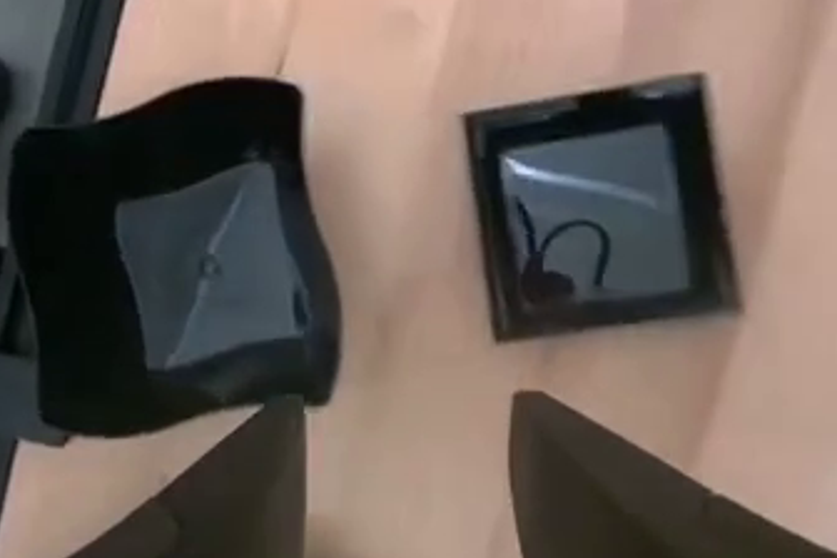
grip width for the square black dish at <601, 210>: 2.4 inches
